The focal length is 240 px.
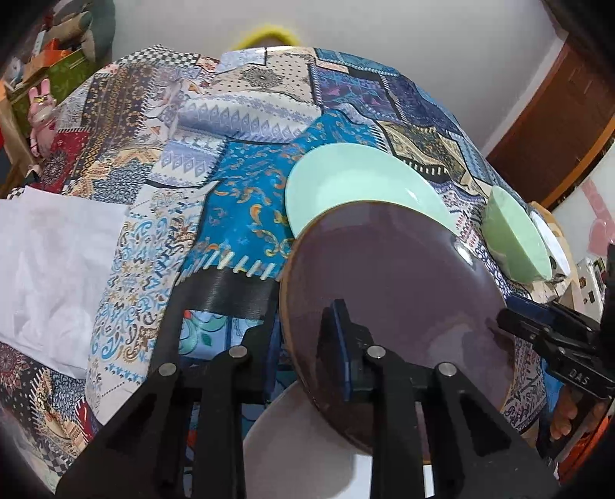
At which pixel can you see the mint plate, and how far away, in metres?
(358, 180), 0.228 metres

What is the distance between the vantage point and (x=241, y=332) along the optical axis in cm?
12.9

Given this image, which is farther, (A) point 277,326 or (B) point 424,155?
(B) point 424,155

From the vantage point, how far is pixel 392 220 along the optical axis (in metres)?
0.178

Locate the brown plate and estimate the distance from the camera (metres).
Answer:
(384, 292), 0.148 metres

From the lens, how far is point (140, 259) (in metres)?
0.192

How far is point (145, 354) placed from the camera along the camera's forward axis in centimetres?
12.3

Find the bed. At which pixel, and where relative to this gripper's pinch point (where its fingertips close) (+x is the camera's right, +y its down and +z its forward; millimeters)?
(250, 215), offset (-41, -58, 32)

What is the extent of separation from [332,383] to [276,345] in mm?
31

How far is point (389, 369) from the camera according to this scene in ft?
0.217

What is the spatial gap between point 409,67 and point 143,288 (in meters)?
1.688

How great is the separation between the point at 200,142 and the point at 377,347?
342 millimetres

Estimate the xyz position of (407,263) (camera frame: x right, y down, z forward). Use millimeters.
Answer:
(74, 12, 165)

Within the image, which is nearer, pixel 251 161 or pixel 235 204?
pixel 235 204

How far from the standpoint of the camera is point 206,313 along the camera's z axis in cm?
12.4

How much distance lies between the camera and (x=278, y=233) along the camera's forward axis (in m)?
0.172

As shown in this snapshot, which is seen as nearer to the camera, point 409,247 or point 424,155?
point 409,247

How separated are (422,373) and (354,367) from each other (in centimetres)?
2.5

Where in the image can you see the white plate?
(300, 453)

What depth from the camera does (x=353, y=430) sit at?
7.6 centimetres

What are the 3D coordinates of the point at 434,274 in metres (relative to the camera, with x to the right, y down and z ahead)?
(0.100, 0.021, 0.167)
